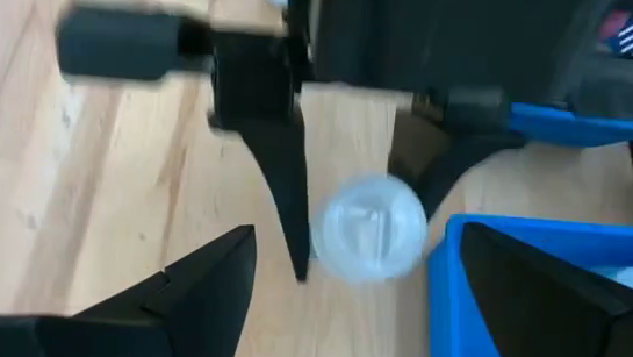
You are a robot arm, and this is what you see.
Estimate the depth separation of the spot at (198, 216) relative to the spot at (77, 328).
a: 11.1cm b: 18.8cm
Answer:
b: 18.8cm
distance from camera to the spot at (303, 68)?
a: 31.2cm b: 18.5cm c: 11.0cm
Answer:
c: 11.0cm
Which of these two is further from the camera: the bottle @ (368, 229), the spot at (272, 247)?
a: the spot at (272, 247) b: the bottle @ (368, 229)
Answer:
a: the spot at (272, 247)
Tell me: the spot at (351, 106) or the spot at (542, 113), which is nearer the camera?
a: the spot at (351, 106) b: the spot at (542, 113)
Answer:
b: the spot at (542, 113)
